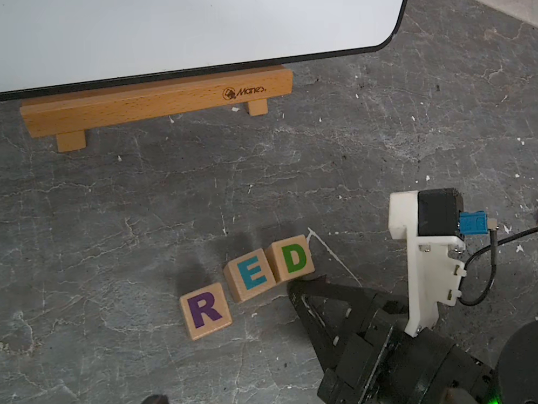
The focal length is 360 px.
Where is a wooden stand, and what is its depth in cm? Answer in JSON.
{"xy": [152, 101], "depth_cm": 25.6}
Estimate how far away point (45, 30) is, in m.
0.22
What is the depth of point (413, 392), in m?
0.22
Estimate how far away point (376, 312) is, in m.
0.22
